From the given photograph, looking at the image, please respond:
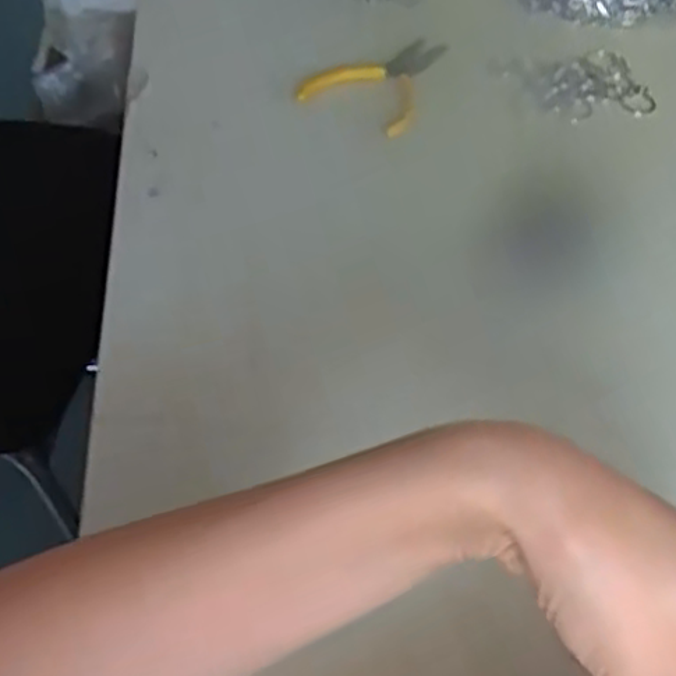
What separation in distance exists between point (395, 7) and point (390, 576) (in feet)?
1.760

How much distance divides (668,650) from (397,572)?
0.079 metres

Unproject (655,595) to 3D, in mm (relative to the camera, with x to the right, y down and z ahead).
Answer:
(86, 70, 237)

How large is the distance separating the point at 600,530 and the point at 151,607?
13.0cm

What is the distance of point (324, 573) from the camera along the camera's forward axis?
0.264 m

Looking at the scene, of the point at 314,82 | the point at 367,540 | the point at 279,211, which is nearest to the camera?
the point at 367,540

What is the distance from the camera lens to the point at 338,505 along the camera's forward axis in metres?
0.258

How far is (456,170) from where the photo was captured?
55.2 cm

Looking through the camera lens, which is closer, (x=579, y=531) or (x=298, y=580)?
(x=579, y=531)

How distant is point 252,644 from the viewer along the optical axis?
27.1cm

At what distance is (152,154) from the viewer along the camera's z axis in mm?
545

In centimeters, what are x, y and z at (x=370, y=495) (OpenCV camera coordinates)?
(0.9, 4.5, 25.6)

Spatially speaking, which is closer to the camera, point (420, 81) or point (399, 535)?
point (399, 535)

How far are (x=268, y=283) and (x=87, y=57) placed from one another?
707 millimetres

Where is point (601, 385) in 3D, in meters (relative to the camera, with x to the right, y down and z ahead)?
(0.137, 0.025, 0.463)

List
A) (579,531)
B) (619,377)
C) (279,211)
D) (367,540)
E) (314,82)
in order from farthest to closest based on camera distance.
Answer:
(314,82), (279,211), (619,377), (367,540), (579,531)

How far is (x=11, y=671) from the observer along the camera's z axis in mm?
272

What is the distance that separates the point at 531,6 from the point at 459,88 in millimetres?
136

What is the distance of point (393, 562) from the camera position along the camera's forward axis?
0.866 ft

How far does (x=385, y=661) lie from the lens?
336 millimetres

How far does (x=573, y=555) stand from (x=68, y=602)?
0.147 metres

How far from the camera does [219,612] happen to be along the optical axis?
0.264m

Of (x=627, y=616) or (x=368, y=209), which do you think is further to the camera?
(x=368, y=209)
